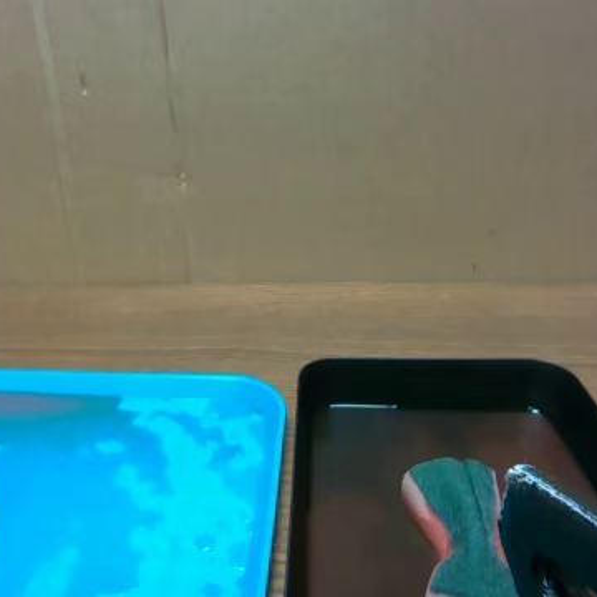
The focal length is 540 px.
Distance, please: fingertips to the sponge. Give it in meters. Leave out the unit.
0.248
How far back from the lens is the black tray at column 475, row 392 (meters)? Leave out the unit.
0.395
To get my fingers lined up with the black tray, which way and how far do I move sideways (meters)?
right by 0.171
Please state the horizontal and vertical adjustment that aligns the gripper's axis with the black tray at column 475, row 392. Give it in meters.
right by 0.171, down by 0.157
